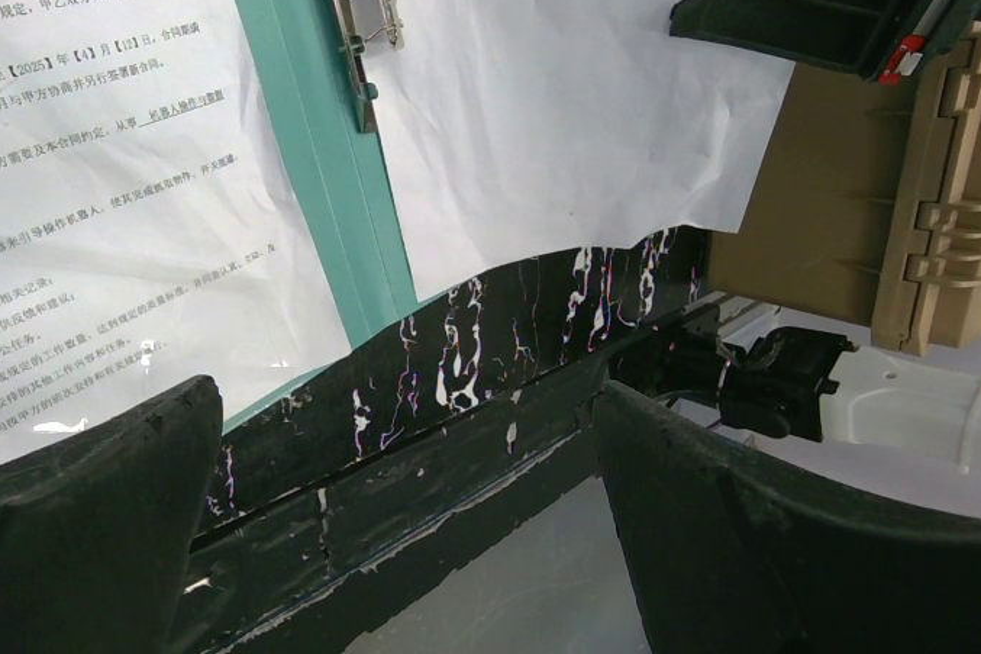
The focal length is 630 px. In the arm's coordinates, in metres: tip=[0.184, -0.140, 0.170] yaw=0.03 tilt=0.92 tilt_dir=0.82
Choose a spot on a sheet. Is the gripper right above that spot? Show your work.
Sheet: at (65, 261)
Going straight down, the gripper lands at: (151, 279)
Offset right in the image ≈ -0.031 m
Offset up in the image ≈ 0.012 m
Image right, in the arm's axes = (cos(yaw), sin(yaw)) = (cos(0.03), sin(0.03)) = (1.000, 0.030)
Image up, in the arm's axes = (-sin(yaw), cos(yaw)) = (-0.030, 1.000)
Move = offset right × image right + offset up × image up = -0.031 × (1.000, 0.030) + 0.012 × (-0.030, 1.000) = (-0.031, 0.011) m
Target = tip + move = (0.184, -0.140) + (-0.031, 0.011) = (0.153, -0.129) m
Distance to move = √((-0.031)² + 0.011²) = 0.033 m
Lined up (within 0.02 m)? 0.033 ≥ 0.02, so no
